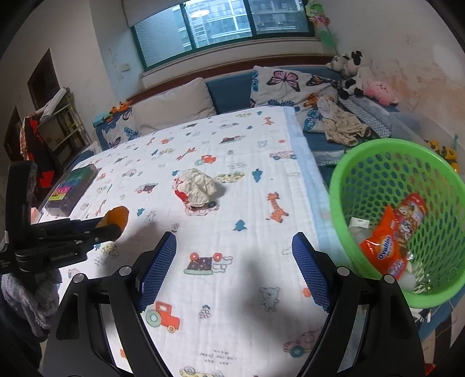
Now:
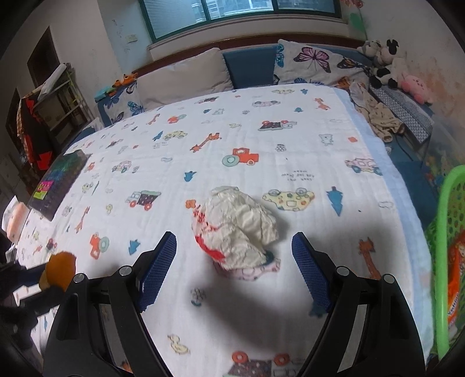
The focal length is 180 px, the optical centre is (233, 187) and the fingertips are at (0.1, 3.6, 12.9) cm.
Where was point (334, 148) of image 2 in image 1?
[265, 148]
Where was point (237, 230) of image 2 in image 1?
[192, 182]
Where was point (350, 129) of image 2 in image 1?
[282, 135]
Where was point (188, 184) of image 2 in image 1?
[174, 177]
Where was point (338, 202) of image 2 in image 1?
[258, 176]
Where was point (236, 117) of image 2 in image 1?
[207, 136]
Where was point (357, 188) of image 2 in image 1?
[273, 167]
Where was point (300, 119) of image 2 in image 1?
[248, 133]
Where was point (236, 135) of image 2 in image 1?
[205, 148]
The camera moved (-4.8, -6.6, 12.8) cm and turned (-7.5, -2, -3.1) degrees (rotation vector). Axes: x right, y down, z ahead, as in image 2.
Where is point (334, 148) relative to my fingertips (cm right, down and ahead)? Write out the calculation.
Same point in image 1: (265, 148)
Lens distortion: too large to triangulate
Depth by eye ≈ 19.8 cm
Right of the camera ≈ 12.7 cm
Down from the camera ≈ -5.0 cm
From the fingertips = (right, down, depth) − fingertips = (12.7, -5.0, 19.8) − (0.1, 3.6, 12.9) = (12.6, -8.6, 6.9) cm
Between the fingers? no
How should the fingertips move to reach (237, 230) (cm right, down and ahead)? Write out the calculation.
Same point in image 1: (192, 182)
Lens distortion: small
Without the rotation = (192, 182) rotated by (7.5, 2, 3.1) degrees = (199, 156)
Parallax in y = 156 − 230 = -74 px
Pixels from centre = 156 − 187 = -31 px
Depth = (focal length × move down − pixels from centre × move ahead) / parallax = (180 × (-6.6) − (-31) × 12.8) / (-74) = (-1188 − (-396.8)) / (-74) = -791.2 / (-74) = 10.7 cm
Right of the camera = (x − centre x) × depth / focal length = (237 − 233) × 10.7 / 180 = 0.2 cm
Down from the camera = (y − centre y) × depth / focal length = (230 − 187) × 10.7 / 180 = 2.6 cm
From the fingertips = (right, down, depth) − fingertips = (0.2, 2.6, 10.7) − (0.1, 3.6, 12.9) = (0.1, -1.0, -2.2) cm
Between the fingers? maybe
